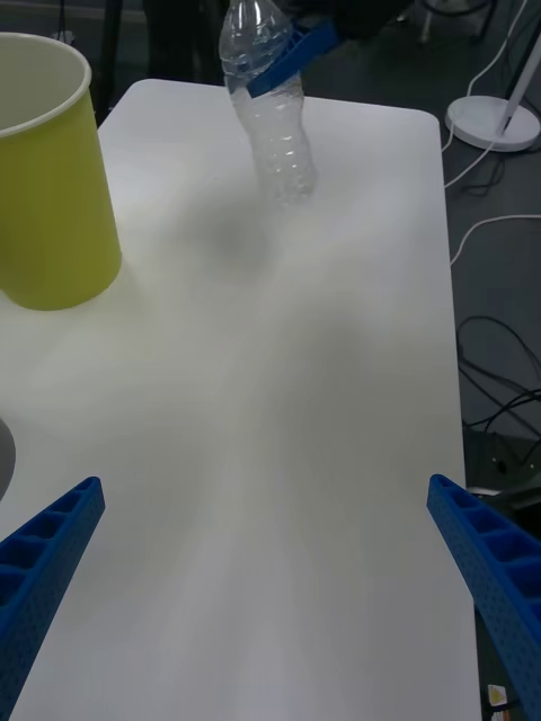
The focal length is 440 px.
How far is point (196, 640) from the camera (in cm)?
35.6
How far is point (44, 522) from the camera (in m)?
0.139
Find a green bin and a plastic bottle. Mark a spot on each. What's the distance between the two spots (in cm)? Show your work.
Green bin: pixel (52, 214), depth ≈ 44.0 cm
Plastic bottle: pixel (277, 136), depth ≈ 41.0 cm
Gap in the image plane ≈ 23.3 cm
Depth gap = 44.0 - 41.0 = 3.0 cm
Total distance = √(gap in the image plane² + depth gap²) = √(23.3² + 3.0²) = 23.5 cm
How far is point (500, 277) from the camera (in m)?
1.709
